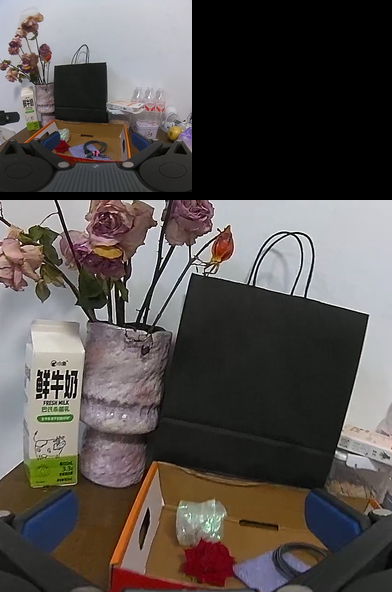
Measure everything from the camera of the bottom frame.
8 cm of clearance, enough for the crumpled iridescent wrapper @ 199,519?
Yes
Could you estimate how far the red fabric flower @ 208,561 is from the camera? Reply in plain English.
36.1 cm, roughly.
